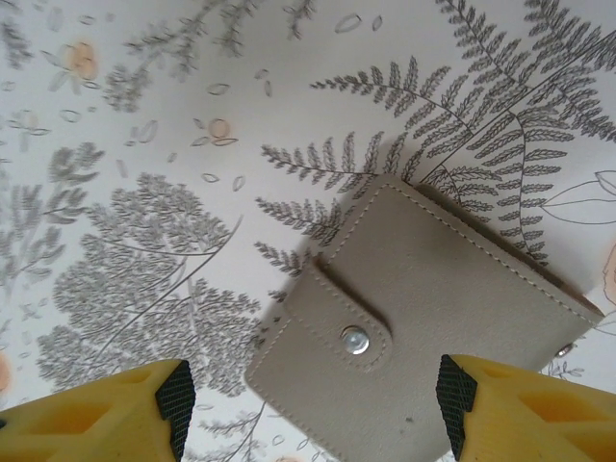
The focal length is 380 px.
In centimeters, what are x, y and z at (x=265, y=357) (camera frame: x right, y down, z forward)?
(-2.0, 5.5, 16.2)

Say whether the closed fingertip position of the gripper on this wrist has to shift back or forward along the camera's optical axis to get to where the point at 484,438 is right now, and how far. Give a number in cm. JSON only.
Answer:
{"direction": "back", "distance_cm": 2.2}

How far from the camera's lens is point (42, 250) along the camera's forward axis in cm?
18.3

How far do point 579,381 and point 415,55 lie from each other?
12.6 centimetres

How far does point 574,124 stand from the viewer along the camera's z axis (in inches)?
4.41

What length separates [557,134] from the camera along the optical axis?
0.374ft

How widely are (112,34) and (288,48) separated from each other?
2.84 inches

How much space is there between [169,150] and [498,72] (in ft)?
0.396

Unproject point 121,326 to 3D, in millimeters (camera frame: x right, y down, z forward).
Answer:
(-92, 47, 183)

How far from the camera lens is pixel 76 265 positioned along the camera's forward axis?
180 millimetres

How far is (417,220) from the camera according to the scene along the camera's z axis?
0.119 metres

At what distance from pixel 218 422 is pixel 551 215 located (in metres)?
0.169

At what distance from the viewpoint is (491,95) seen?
0.380 feet

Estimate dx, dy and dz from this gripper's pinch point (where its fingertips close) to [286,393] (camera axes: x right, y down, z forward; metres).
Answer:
(-0.012, 0.036, 0.071)

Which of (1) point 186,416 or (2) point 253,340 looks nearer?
(1) point 186,416

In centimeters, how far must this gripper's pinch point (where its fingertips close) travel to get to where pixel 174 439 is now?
3.5

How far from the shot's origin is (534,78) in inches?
4.40

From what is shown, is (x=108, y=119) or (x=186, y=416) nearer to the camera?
(x=186, y=416)

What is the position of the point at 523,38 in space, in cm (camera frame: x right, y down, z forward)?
(6.3, -5.7, 11.0)

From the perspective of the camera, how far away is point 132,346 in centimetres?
18.4

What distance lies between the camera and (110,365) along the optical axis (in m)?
0.192

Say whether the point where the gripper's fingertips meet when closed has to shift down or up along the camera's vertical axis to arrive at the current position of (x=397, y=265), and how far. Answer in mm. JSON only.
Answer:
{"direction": "up", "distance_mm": 24}

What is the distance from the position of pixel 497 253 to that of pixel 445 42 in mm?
67

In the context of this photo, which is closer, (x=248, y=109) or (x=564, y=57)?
(x=564, y=57)

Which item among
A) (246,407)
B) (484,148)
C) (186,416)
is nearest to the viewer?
(186,416)

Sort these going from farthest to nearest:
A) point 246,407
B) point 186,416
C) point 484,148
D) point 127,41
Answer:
point 246,407 → point 127,41 → point 484,148 → point 186,416

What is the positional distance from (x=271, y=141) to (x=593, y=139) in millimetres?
103
